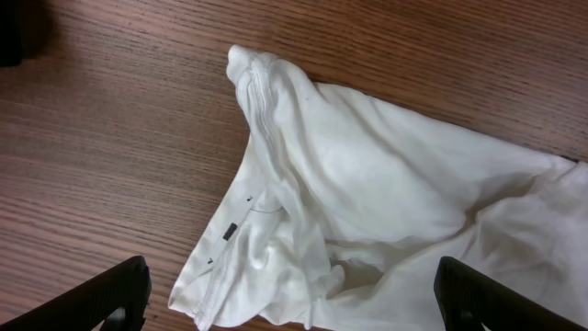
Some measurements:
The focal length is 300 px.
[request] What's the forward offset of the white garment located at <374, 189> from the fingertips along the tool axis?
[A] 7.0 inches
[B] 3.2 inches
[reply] B
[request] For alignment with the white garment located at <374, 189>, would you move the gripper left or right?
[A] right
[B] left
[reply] A
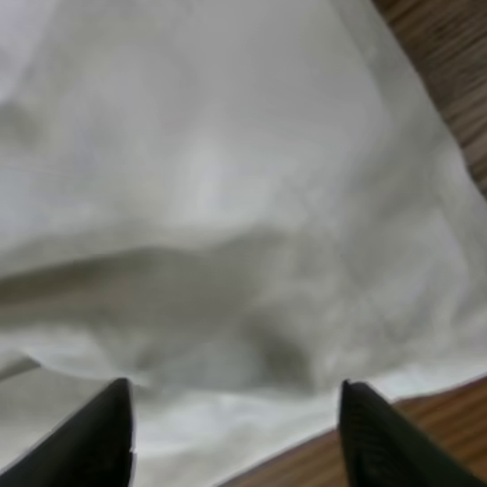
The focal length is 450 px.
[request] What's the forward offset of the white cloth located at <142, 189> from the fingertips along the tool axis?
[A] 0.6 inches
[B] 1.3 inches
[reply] B
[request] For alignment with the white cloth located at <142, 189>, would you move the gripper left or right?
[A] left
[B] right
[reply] A
